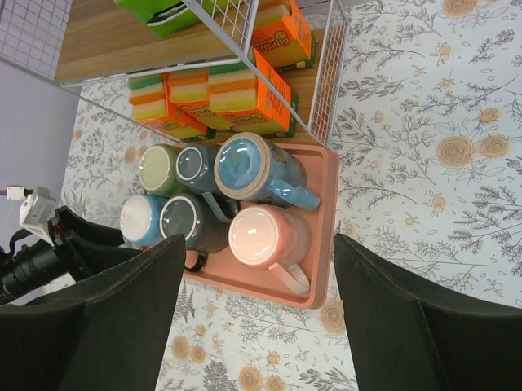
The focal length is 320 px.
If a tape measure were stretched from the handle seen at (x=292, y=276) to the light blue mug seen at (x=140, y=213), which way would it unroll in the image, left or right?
left
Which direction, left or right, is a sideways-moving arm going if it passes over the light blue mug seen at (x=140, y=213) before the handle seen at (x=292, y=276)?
right
